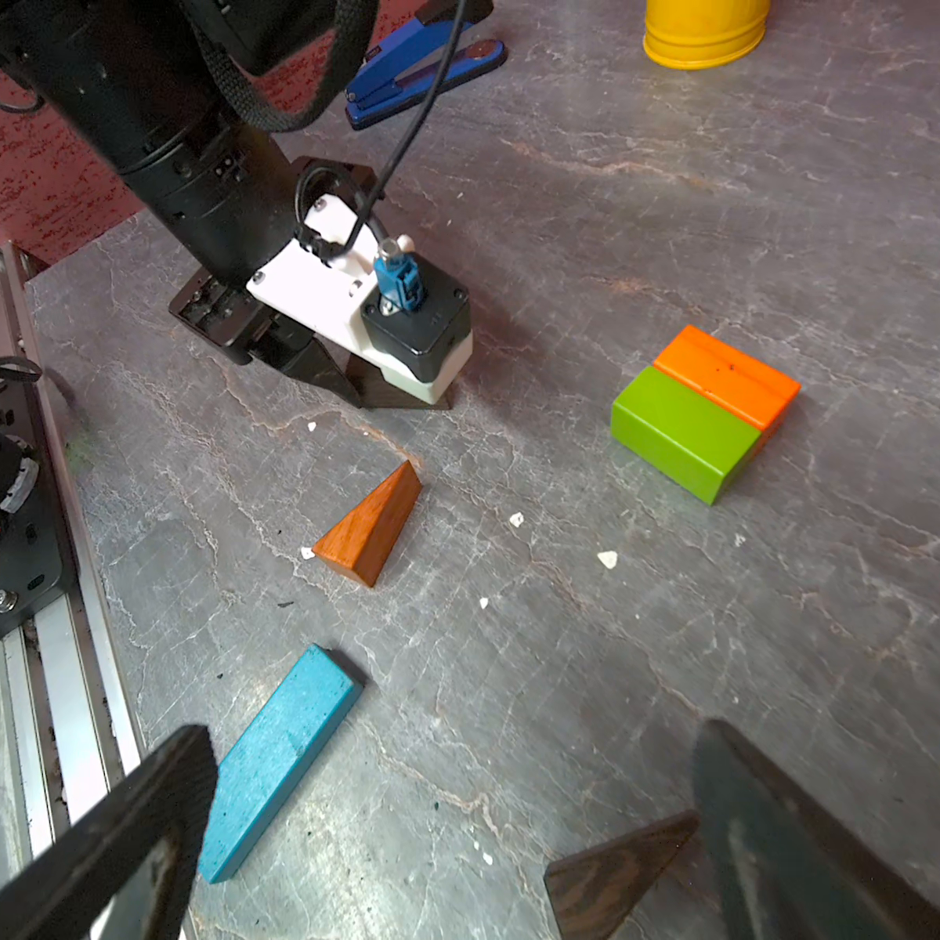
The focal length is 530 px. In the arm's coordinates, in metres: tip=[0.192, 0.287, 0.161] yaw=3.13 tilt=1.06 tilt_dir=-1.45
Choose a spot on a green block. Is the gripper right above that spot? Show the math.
Green block: at (685, 435)
Spot straight below the gripper: (528, 801)
Gap right in the image: about 0.085 m
Gap up in the image: about 0.134 m
Image right, in the arm's axes = (cos(yaw), sin(yaw)) = (cos(3.13), sin(3.13)) = (-1.000, 0.012)
Image up, in the arm's axes = (-sin(yaw), cos(yaw)) = (-0.012, -1.000)
Move = gap right * image right + gap up * image up = 0.085 * (-1.000, 0.012) + 0.134 * (-0.012, -1.000) = (-0.087, -0.133) m
Goal = tip + move = (0.192, 0.287) + (-0.087, -0.133) = (0.105, 0.154) m
Length of the move = sqrt((-0.087)^2 + (-0.133)^2) = 0.159 m
Lined up (within 0.02 m)? 0.159 >= 0.02, so no
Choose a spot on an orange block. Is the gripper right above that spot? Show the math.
Orange block: at (717, 370)
Spot straight below the gripper: (528, 801)
Gap right in the image: about 0.107 m
Gap up in the image: about 0.166 m
Image right, in the arm's axes = (cos(yaw), sin(yaw)) = (cos(3.13), sin(3.13)) = (-1.000, 0.012)
Image up, in the arm's axes = (-sin(yaw), cos(yaw)) = (-0.012, -1.000)
Move = gap right * image right + gap up * image up = 0.107 * (-1.000, 0.012) + 0.166 * (-0.012, -1.000) = (-0.109, -0.165) m
Goal = tip + move = (0.192, 0.287) + (-0.109, -0.165) = (0.083, 0.122) m
Length of the move = sqrt((-0.109)^2 + (-0.165)^2) = 0.198 m
Lined up (within 0.02 m)? 0.198 >= 0.02, so no
